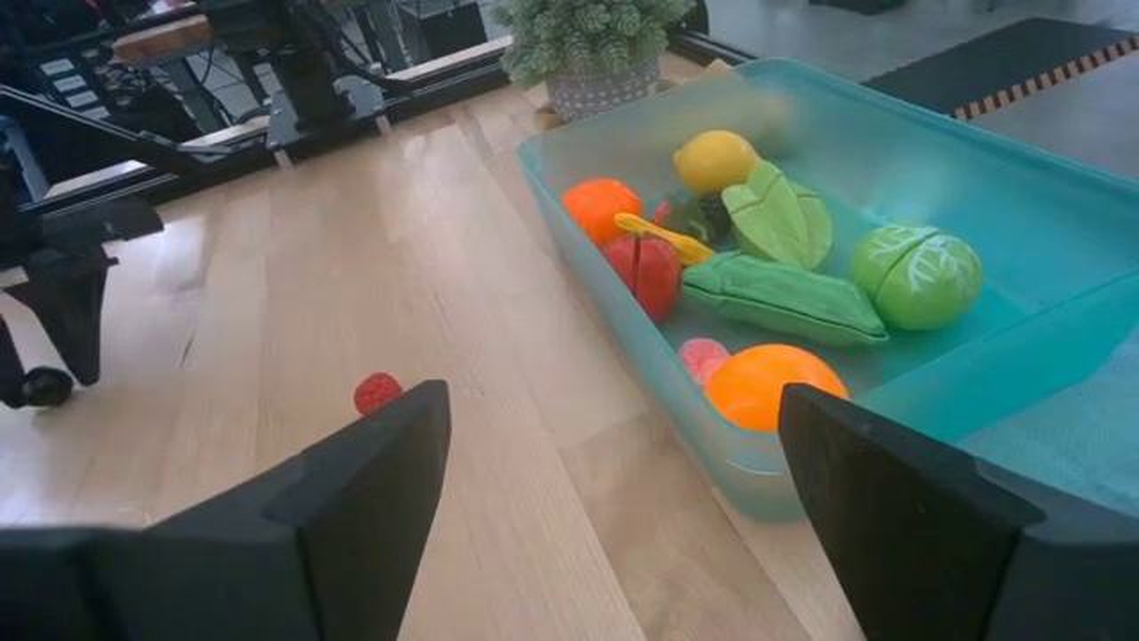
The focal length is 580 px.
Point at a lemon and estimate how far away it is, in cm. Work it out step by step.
Pixel: (716, 161)
Opposite edges: (679, 174), (752, 146)
Size in pixels = √((752 − 679)² + (174 − 146)²) = 78 px
Real size ≈ 4.7 cm
Distance from the camera = focal length × real size / size in pixels = 580 × 4.7 / 78 = 34.9 cm
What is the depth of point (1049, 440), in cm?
22.0
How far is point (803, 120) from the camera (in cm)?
38.1
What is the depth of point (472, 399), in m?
0.297
